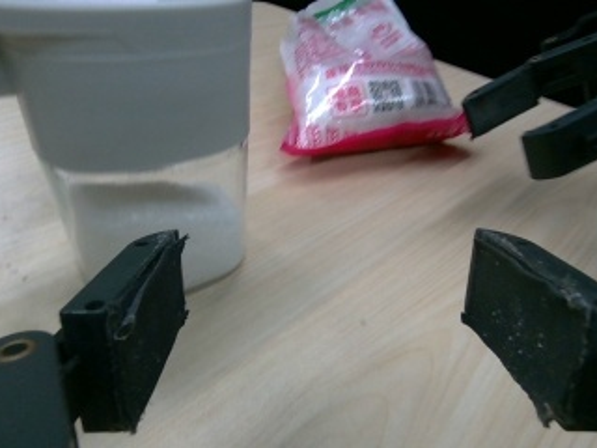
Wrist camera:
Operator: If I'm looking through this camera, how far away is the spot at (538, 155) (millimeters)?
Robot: Approx. 164 mm
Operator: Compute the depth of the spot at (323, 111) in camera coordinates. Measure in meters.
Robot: Approx. 0.255 m
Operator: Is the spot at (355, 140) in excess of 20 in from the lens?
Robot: No
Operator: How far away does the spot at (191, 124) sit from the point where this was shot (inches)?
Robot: Approx. 4.8 in
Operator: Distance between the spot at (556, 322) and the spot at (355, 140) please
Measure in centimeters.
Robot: Approx. 20.5 cm
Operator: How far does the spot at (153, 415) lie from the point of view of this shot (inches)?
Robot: Approx. 5.2 in
